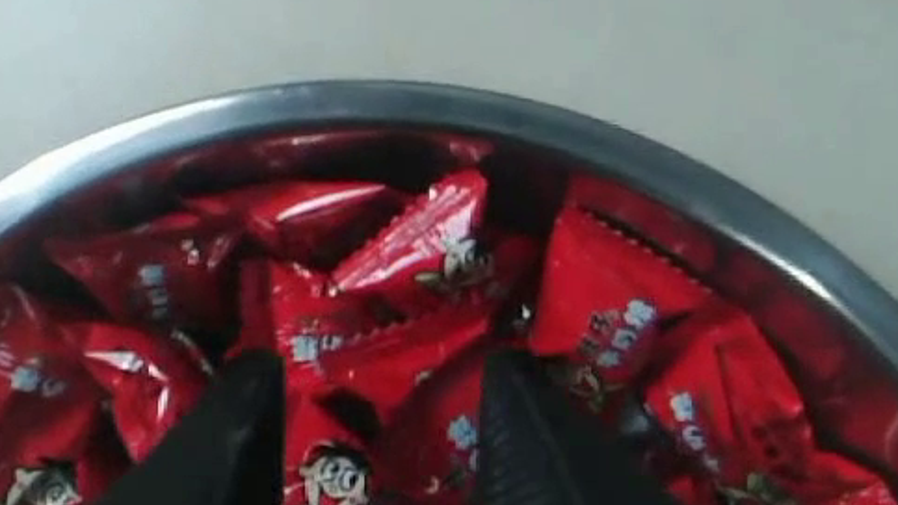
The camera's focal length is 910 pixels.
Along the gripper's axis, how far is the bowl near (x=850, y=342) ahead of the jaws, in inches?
Close to 0.9 in.

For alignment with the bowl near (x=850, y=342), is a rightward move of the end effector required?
Yes.

